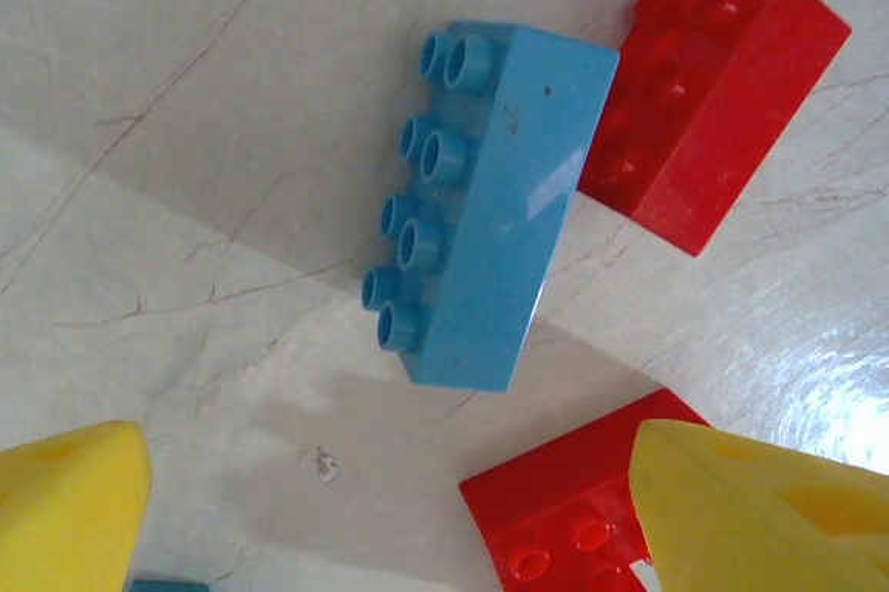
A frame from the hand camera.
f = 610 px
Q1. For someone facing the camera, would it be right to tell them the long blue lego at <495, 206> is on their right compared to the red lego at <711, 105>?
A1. yes

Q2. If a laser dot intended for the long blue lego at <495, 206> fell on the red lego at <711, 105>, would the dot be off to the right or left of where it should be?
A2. right

